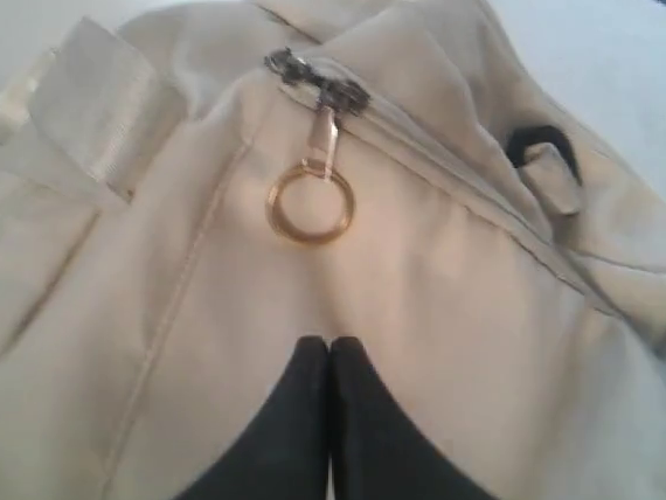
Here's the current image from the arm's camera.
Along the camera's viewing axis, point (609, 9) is 482 mm out.
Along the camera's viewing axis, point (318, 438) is 84 mm out.
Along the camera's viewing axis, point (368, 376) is 99 mm out.
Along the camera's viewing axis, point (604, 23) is 472 mm out.
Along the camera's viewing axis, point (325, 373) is 100 mm out.
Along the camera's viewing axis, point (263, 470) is 73 mm out.
